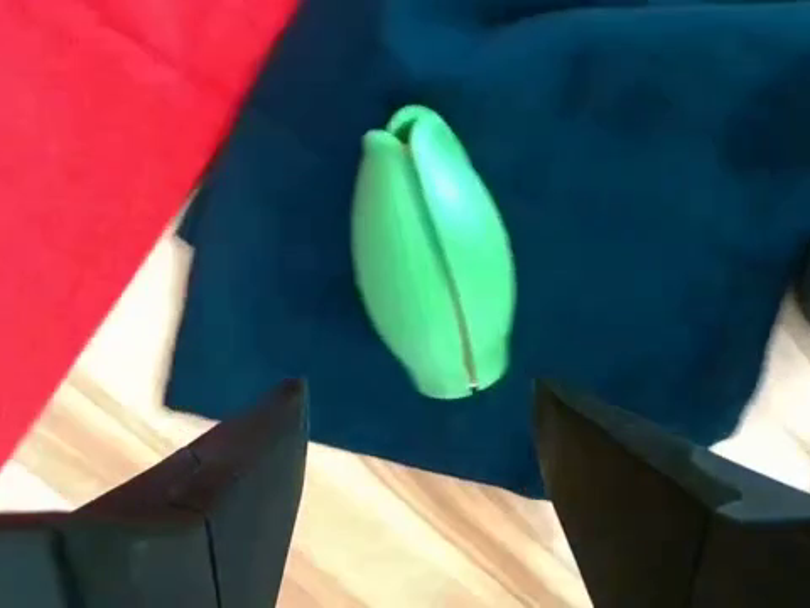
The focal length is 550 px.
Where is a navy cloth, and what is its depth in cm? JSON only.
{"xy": [670, 125], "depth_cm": 17.5}
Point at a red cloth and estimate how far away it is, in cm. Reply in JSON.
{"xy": [29, 115], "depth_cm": 18.1}
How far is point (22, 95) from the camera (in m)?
0.179
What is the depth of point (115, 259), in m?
0.197
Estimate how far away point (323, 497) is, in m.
0.237
